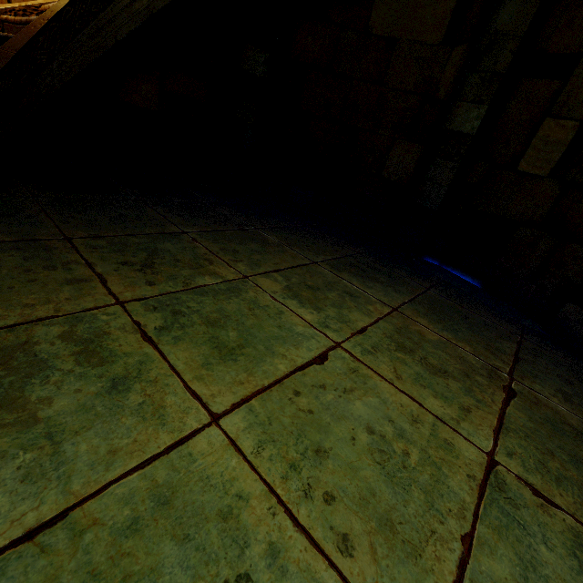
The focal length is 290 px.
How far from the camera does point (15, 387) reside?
4.30 feet

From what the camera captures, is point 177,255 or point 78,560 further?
point 177,255

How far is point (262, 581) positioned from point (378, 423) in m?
0.95

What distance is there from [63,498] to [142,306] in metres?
1.21

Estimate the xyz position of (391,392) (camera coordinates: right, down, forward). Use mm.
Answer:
(665, 671, 1942)

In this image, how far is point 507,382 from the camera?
2424mm

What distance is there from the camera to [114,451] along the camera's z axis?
1.19 m

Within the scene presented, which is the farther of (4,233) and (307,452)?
(4,233)

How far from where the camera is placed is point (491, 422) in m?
1.95

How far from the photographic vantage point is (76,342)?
1613 millimetres

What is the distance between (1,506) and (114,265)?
177 centimetres

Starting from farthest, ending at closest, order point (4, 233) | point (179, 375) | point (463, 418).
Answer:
point (4, 233)
point (463, 418)
point (179, 375)

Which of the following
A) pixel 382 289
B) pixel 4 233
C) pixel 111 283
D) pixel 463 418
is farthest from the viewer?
pixel 382 289

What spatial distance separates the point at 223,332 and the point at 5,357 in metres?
1.11

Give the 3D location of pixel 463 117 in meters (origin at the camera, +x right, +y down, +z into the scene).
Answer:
(2.46, -2.49, 4.18)

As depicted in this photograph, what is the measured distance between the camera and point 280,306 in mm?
2514

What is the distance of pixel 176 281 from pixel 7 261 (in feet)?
3.67

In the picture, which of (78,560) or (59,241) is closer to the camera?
(78,560)

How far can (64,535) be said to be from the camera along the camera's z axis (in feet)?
3.09

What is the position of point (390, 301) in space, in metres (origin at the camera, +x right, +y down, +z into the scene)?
(1.09, 0.12, 3.21)

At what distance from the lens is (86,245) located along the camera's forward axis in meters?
2.54

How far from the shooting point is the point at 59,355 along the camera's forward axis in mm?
1516

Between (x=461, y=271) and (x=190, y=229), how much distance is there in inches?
159
